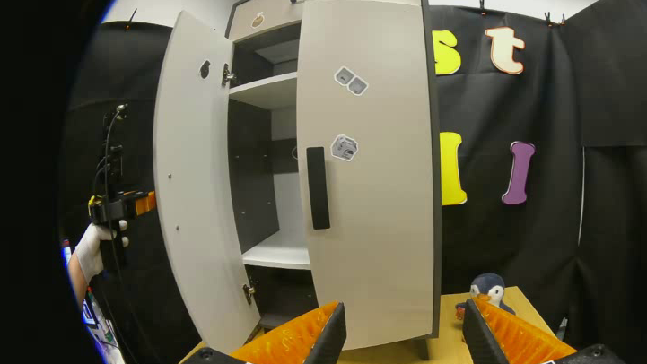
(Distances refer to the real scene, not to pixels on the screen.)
Q1. Say how far the point at (534, 249) is from the point at (512, 44). A rough figure will do. Answer in a sentence.
A1. Between the point at (534, 249) and the point at (512, 44), the distance is 106 centimeters.

Q2. is the point at (284, 177) nearer to camera compared to the point at (257, 27)
True or false?
A2. False.

Q3. How far does the camera sit from the point at (534, 249)? A rough figure will do. Answer in a sentence.
A3. From the viewpoint of this photo, the point at (534, 249) is 97 centimeters away.

